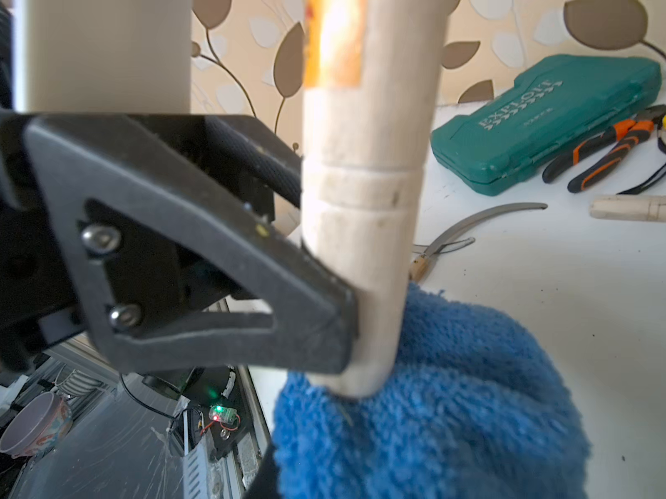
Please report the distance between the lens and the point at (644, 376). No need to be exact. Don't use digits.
Two hundred twenty-nine millimetres.
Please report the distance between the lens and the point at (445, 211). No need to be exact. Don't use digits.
Four hundred sixty-four millimetres.
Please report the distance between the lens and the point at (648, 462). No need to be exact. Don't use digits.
Two hundred two millimetres.
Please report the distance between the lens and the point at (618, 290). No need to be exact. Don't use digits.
Two hundred seventy-five millimetres.
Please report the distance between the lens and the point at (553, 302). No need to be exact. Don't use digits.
Two hundred ninety-six millimetres.
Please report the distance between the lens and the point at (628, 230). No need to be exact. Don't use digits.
Three hundred five millimetres.
